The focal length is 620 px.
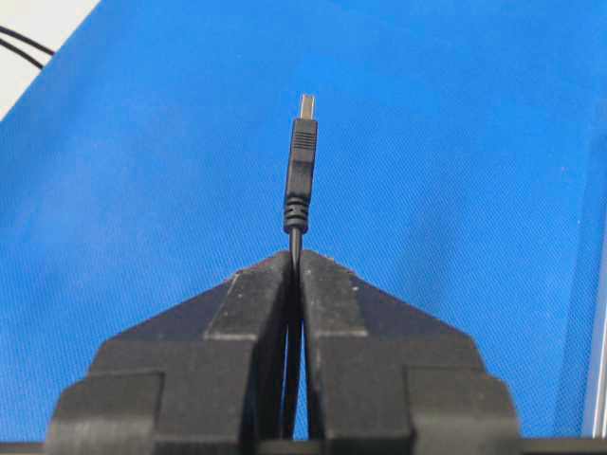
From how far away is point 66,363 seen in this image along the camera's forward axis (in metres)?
0.221

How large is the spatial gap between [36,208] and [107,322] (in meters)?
0.062

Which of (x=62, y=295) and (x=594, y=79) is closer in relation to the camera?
(x=62, y=295)

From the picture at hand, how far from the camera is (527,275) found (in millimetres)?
245

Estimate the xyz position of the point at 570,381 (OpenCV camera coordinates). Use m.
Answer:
(0.097, 0.052, 0.222)

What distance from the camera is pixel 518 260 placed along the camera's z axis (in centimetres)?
24.8

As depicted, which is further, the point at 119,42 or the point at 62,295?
the point at 119,42

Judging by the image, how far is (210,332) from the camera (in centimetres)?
8.5

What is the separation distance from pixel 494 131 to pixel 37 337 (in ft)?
0.694

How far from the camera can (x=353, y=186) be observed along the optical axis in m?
0.264

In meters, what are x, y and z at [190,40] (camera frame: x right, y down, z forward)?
(-0.054, -0.097, 0.304)

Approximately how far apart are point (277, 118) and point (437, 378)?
0.223 metres

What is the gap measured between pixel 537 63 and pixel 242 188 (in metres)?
0.163

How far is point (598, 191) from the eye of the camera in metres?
0.267

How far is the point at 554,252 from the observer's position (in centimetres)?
25.0

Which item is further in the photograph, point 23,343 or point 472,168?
point 472,168

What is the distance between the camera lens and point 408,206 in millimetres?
259
